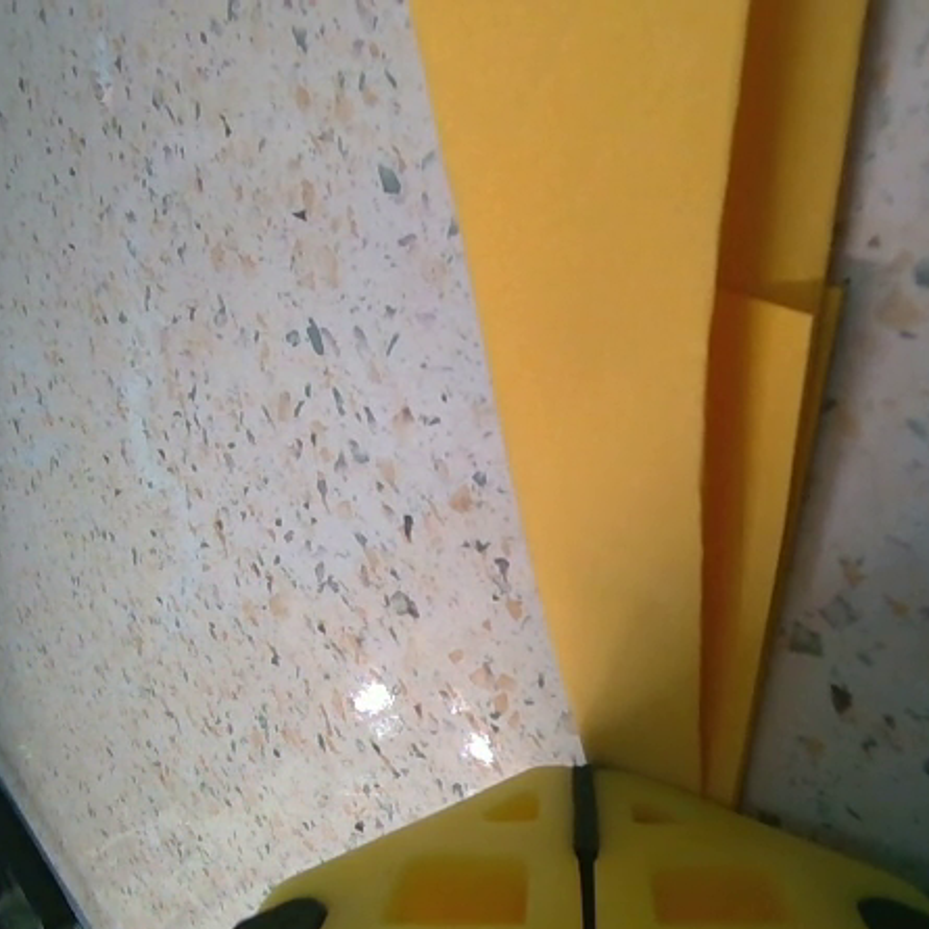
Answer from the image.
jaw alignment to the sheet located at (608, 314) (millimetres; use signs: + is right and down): [+1, -56]
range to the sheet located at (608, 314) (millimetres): 73
